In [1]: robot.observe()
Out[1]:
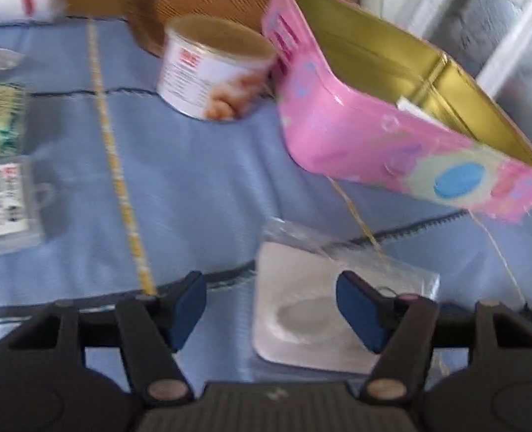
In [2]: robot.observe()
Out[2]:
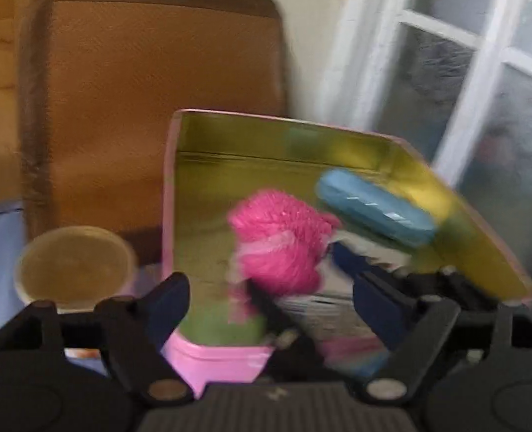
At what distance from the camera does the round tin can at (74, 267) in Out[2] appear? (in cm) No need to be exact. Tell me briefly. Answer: 22 cm or so.
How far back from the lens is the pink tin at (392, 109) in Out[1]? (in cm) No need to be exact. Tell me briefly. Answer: About 22 cm.
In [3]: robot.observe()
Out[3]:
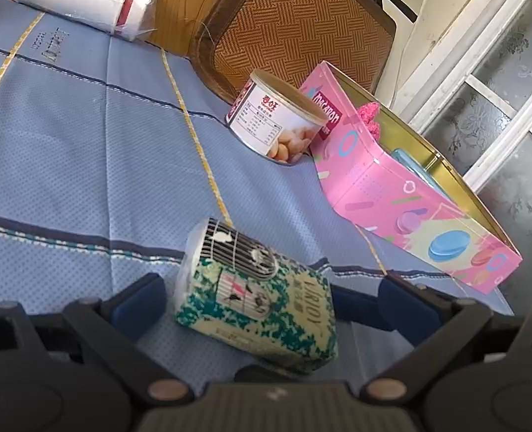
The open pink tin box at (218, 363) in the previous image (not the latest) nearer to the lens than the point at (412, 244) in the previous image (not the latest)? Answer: Yes.
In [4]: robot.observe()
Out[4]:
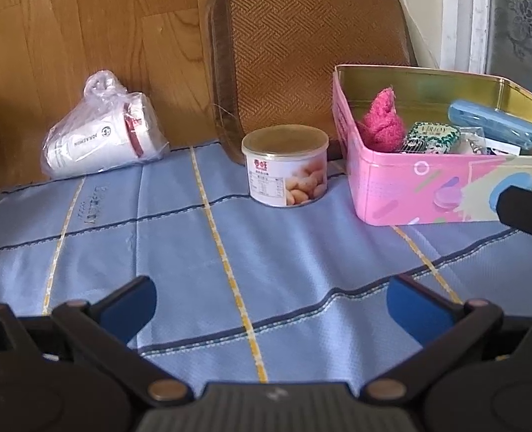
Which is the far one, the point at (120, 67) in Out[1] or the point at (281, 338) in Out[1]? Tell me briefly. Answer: The point at (120, 67) in Out[1] is deeper.
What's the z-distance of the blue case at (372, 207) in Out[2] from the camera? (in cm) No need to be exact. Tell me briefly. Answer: Estimated at 38 cm.
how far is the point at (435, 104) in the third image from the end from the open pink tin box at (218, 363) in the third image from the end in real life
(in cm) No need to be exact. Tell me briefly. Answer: Straight line: 50 cm.
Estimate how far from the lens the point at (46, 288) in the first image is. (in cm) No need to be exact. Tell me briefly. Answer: Its depth is about 14 cm.
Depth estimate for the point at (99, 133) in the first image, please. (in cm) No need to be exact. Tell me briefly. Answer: Around 21 cm.
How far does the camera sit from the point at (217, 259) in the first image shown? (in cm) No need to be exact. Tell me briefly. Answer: It's roughly 18 cm from the lens.
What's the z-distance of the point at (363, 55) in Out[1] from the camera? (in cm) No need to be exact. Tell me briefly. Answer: 49 cm.
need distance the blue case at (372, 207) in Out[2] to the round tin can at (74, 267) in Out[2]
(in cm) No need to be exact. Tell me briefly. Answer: The distance is about 29 cm.
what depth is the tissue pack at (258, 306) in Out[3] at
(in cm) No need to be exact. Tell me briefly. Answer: About 15 cm from the camera.
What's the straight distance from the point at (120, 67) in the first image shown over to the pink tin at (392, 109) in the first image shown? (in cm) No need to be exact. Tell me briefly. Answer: About 21 cm, straight-line.
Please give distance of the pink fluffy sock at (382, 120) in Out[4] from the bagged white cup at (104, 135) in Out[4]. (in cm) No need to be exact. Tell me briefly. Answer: It's about 32 cm.
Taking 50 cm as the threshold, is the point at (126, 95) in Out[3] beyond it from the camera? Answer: No.
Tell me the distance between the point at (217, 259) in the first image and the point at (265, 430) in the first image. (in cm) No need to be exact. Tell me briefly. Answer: About 13 cm.
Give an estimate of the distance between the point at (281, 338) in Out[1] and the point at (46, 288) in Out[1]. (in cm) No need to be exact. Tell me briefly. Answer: I get 11 cm.
